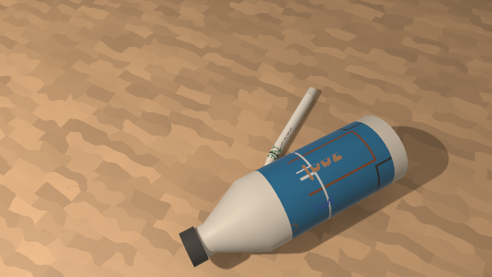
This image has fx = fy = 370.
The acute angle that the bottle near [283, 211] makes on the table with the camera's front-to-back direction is 64 degrees.
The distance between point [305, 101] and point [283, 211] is 161 mm.
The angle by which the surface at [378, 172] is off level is 51 degrees.
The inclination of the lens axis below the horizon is 58 degrees.
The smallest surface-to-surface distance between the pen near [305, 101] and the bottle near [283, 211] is 16 mm.
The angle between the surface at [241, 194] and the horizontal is 32 degrees.
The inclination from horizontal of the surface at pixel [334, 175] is 23 degrees.
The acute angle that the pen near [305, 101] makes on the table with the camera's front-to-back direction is 32 degrees.
